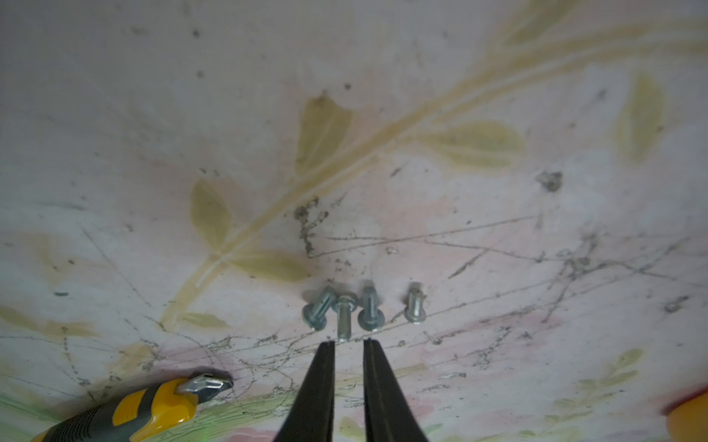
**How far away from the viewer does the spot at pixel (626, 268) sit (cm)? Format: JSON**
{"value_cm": 10.1}

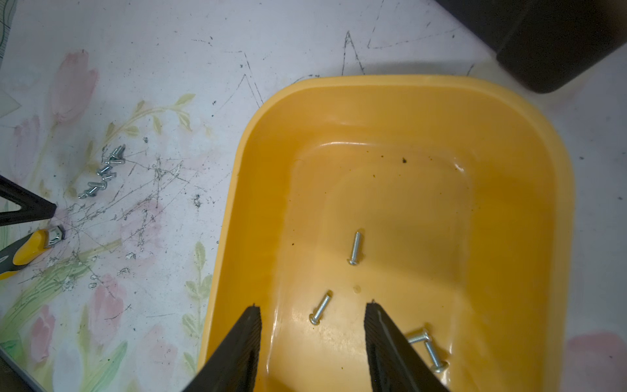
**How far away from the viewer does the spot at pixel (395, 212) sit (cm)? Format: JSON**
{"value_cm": 16.6}

